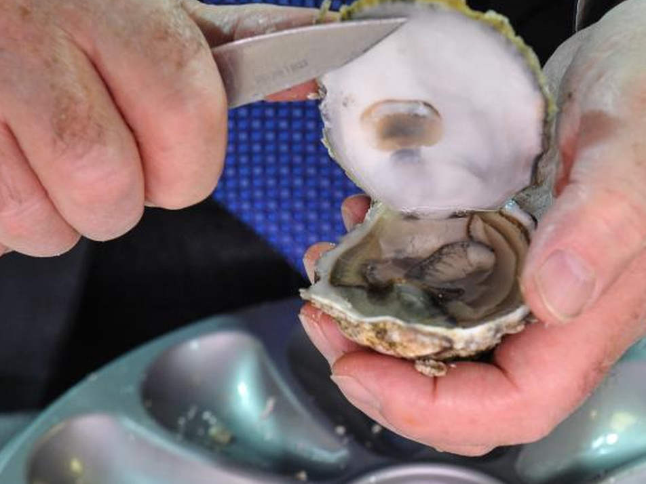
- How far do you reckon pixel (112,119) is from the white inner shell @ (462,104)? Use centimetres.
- I get 11.1 cm.
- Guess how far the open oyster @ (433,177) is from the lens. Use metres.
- Around 0.440 m.
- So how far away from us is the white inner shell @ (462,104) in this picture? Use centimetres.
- I'd estimate 41.9 cm.
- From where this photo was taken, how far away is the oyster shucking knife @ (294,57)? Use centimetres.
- Looks like 39.0 cm.
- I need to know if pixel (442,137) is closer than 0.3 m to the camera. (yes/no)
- No
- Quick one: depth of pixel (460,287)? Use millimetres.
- 447 mm.
